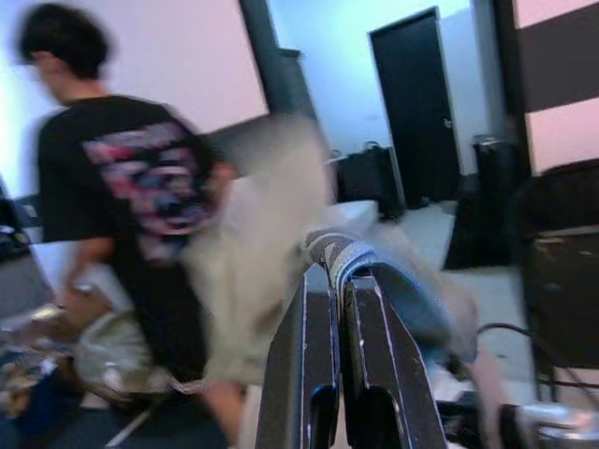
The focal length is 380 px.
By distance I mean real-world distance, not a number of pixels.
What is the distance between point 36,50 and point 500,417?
126.3cm

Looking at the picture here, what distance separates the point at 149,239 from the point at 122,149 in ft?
0.82

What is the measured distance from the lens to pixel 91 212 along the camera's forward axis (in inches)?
38.54

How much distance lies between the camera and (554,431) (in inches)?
14.13

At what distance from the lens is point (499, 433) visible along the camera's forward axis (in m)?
0.39

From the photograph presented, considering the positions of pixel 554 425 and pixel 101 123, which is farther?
pixel 101 123

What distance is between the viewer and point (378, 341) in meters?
0.07

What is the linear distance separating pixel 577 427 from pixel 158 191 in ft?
3.24

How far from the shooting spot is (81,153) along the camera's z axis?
3.147 ft

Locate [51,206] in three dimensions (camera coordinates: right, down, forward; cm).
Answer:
(-62.6, -4.3, 94.6)

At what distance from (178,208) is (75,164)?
0.27 m

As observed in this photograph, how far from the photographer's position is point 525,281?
1.09m

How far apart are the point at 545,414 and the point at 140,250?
955mm

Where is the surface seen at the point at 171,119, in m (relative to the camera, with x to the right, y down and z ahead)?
(-0.392, -0.314, 1.145)

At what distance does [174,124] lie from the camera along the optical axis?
1142 millimetres

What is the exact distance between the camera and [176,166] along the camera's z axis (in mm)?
1090

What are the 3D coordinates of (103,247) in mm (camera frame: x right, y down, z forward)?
(-523, 63, 1002)

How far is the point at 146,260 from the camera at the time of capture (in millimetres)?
1040

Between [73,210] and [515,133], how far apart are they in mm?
1249

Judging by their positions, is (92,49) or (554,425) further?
(92,49)
